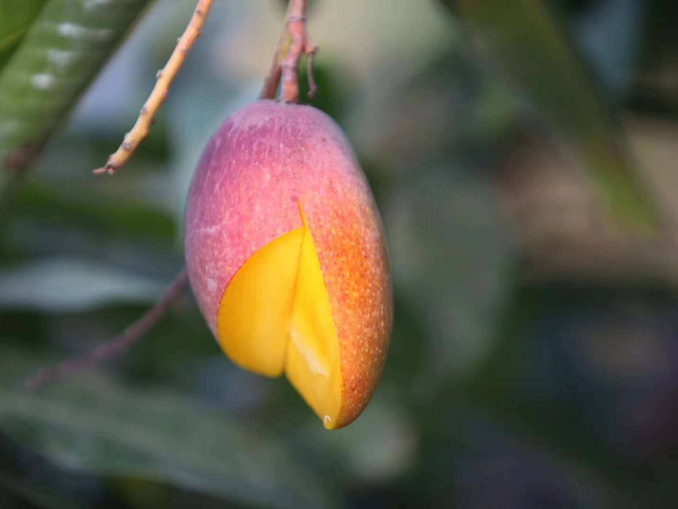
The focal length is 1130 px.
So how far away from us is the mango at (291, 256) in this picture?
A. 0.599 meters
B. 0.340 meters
B.
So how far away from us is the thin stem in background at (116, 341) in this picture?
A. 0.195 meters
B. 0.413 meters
B.
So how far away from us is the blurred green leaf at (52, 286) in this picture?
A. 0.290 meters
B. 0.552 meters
B.
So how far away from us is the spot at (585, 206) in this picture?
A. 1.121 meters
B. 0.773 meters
B.
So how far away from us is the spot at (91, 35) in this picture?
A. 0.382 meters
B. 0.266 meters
A.
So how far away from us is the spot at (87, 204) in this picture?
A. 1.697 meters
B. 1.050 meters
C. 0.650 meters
C.
